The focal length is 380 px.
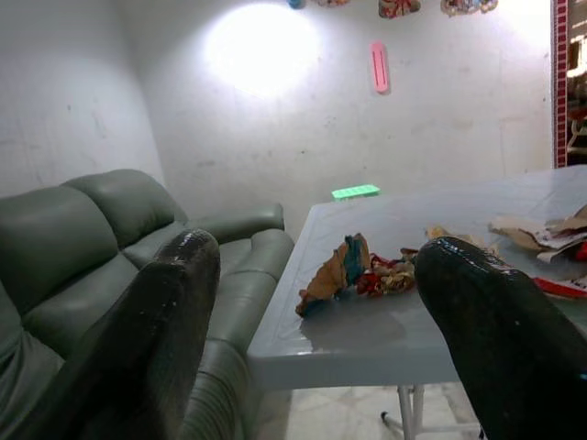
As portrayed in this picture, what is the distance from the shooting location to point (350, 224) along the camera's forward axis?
3.063 feet

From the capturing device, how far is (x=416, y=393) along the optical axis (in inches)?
34.32

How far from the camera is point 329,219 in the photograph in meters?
1.02

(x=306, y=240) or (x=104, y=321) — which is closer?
(x=104, y=321)

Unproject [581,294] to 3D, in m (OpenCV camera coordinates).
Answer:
(0.317, 0.084, 0.400)

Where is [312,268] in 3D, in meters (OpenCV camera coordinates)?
(0.033, 0.092, 0.690)

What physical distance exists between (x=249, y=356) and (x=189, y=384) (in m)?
0.39

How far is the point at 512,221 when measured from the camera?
2.293 ft

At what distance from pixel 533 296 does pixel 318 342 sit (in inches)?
15.80

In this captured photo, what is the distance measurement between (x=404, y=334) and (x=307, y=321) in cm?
13.0

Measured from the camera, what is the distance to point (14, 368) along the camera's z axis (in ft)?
3.30

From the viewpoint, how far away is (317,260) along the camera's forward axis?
724 mm

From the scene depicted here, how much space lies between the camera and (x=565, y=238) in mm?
518

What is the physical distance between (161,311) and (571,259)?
61.5cm

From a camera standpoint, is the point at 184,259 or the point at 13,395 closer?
the point at 184,259

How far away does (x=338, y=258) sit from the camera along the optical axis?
1.575 feet

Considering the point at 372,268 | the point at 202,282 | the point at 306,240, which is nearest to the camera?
the point at 202,282

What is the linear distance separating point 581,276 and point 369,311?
27.7cm

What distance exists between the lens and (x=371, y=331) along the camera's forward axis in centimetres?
44.7

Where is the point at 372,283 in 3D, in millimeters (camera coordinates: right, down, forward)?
(110, 91, 513)

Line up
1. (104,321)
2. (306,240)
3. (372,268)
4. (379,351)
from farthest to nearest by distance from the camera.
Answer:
(306,240), (372,268), (379,351), (104,321)

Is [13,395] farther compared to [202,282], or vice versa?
[13,395]

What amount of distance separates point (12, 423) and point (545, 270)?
1.21m
